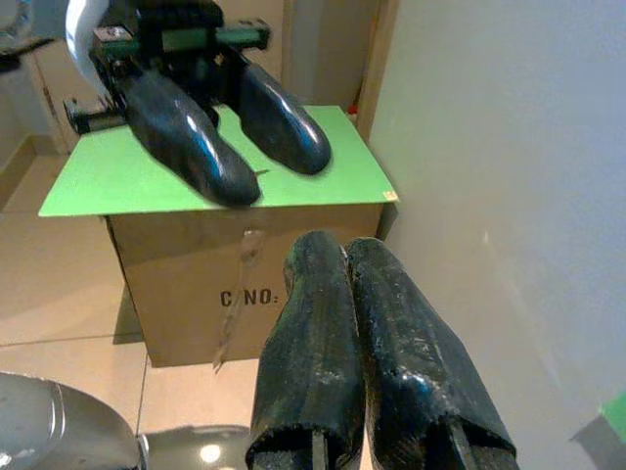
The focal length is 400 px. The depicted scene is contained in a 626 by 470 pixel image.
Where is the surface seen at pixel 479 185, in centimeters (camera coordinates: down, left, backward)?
(-5.5, -20.3, -47.5)

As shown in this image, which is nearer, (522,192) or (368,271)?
(368,271)

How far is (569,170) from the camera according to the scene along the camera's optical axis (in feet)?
1.128

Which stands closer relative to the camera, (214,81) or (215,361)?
(214,81)

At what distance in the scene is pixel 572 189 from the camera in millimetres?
341

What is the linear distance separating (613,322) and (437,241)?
289 mm

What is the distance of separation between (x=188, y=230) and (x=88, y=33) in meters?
0.535

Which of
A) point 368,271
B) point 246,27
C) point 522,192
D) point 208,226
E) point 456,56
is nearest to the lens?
point 368,271

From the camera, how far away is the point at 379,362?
61mm

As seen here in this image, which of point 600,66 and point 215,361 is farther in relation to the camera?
point 215,361

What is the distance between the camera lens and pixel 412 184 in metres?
0.665

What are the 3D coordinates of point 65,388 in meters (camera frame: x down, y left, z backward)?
(0.167, 0.263, -0.411)

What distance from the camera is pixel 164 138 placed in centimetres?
13.9

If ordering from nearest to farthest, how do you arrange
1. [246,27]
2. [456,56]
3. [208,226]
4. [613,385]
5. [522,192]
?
[246,27] < [613,385] < [522,192] < [456,56] < [208,226]

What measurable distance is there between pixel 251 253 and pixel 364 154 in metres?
0.315

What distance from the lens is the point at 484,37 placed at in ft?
1.501

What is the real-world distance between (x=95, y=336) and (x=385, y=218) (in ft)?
2.465

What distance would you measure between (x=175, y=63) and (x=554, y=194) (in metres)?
0.345

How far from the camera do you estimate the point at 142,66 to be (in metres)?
0.159

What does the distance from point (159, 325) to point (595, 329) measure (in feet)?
2.521

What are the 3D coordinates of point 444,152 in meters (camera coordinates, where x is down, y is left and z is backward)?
(-0.111, -0.186, -0.553)

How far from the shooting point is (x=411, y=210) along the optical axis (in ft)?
2.207

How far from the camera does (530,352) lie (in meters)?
0.394
